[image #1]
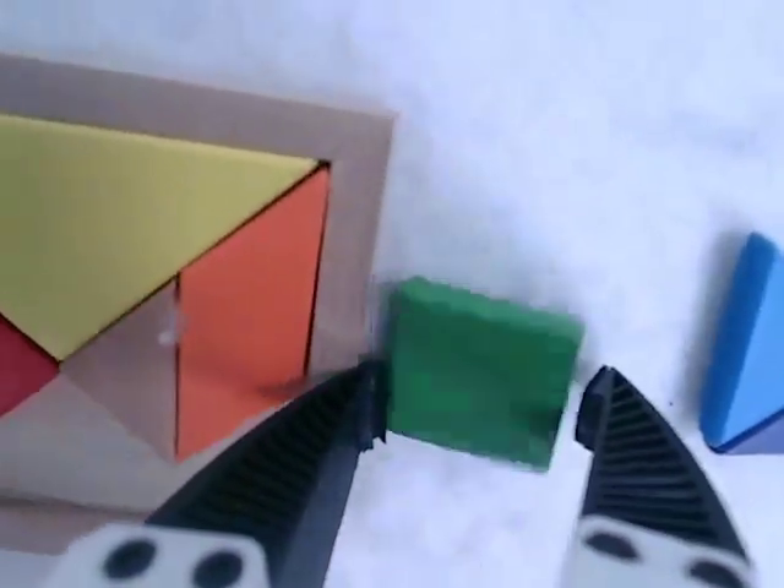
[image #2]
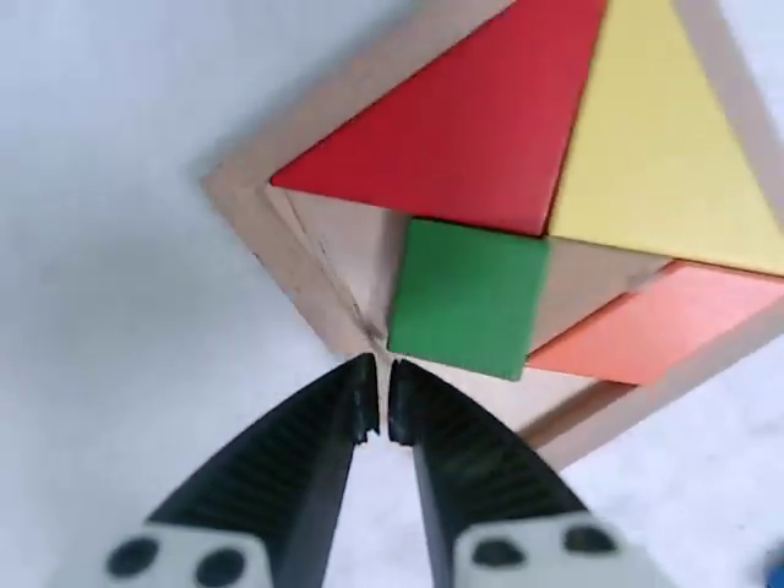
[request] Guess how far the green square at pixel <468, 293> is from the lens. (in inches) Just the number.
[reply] 5.7
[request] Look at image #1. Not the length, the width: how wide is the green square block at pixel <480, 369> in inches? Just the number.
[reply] 1.7
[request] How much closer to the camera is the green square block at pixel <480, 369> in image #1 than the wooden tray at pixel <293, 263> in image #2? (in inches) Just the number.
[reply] 1.1
